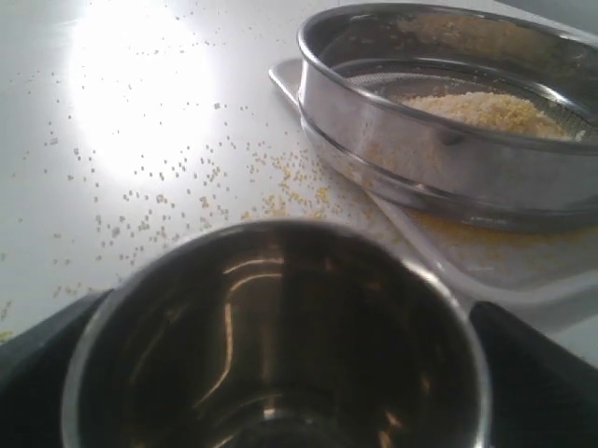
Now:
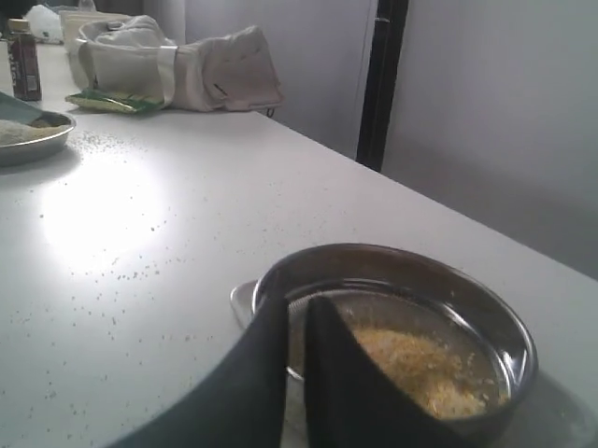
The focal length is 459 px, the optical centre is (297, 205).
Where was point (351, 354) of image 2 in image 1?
on the gripper
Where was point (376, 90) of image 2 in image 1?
out of view
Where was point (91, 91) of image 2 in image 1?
out of view
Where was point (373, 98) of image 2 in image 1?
out of view
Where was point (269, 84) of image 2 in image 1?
out of view
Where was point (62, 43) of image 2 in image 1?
out of view
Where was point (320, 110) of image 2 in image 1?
out of view
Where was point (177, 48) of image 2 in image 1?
out of view
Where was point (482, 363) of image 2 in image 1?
[594, 137]
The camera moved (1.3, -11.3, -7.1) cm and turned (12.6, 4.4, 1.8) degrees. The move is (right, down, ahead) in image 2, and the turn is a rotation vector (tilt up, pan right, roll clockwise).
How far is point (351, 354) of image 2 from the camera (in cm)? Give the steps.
In image 1: it moves with the camera, so can't triangulate
Estimated depth ≈ 8.4 cm
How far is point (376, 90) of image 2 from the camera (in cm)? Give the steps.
In image 1: out of view, so can't triangulate
Estimated depth ≈ 134.6 cm
